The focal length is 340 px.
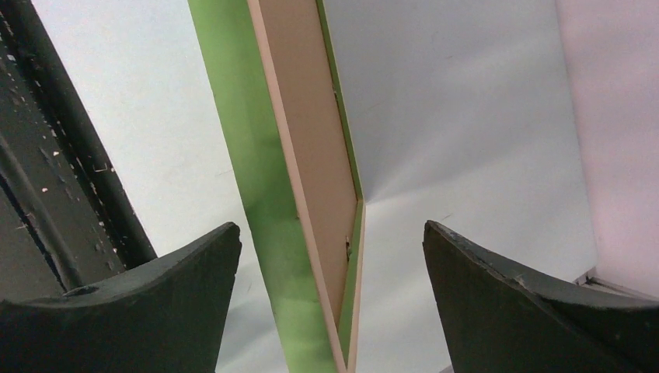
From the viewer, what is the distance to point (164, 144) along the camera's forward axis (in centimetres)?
37.5

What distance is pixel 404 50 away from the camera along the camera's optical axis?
0.460 m

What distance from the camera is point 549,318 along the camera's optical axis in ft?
0.205

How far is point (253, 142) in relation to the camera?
11.7 cm

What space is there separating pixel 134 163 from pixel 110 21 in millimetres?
149

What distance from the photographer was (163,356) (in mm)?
82

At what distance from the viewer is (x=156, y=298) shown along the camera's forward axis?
0.078 meters

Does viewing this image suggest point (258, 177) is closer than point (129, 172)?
Yes

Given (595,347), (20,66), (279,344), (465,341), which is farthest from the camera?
(279,344)

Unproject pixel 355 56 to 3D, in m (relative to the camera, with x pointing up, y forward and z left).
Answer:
(0.172, 0.434, -0.030)

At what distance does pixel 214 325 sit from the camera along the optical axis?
11.6cm

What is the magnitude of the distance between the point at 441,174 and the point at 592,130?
31.5 centimetres

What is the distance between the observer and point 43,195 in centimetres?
34.0

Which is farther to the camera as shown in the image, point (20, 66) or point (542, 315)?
point (20, 66)

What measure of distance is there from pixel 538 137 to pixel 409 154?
0.853 ft

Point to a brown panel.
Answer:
(311, 132)

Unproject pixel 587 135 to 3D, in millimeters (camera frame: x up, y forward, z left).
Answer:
(95, 595, -459)

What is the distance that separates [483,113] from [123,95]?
49.1 cm
